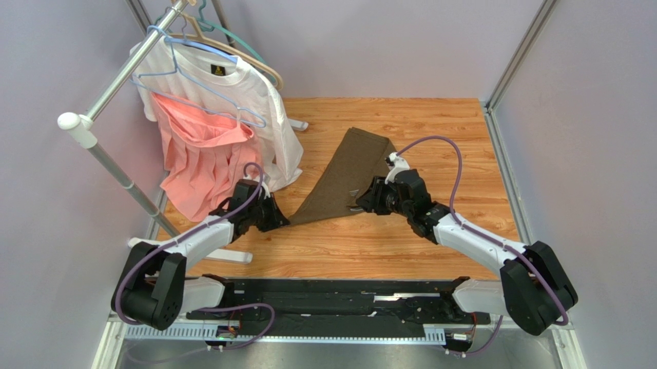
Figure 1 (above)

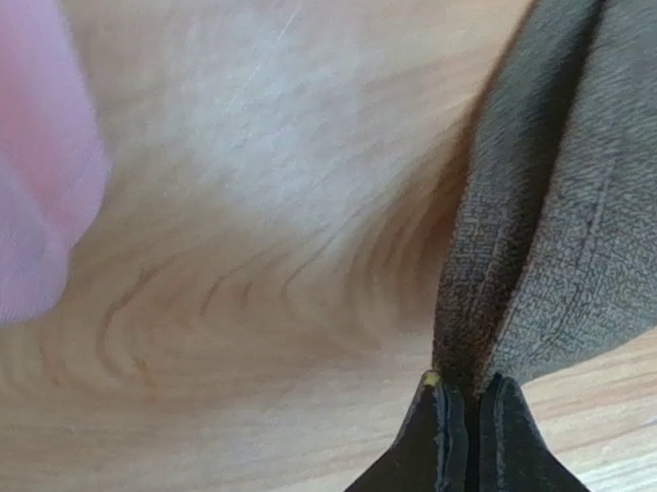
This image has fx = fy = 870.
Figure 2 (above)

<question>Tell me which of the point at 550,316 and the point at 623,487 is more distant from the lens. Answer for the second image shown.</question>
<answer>The farther one is the point at 623,487.</answer>
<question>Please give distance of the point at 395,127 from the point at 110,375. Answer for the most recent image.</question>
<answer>It's about 6.1 cm.</answer>
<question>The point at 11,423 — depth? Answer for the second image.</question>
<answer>The camera is 13.9 cm from the point at 11,423.</answer>
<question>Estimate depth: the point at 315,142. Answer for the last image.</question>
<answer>That's 14.5 cm.</answer>
